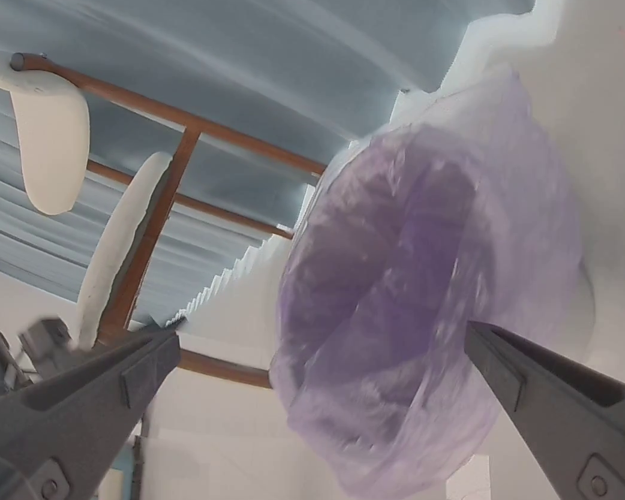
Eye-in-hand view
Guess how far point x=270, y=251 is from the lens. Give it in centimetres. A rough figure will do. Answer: 103
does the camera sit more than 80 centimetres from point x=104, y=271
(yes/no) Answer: no
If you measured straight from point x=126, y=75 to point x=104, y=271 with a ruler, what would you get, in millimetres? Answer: 449
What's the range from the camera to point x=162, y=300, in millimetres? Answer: 2283
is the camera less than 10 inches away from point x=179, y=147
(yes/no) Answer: no
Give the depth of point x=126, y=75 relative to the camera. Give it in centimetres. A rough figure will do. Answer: 53
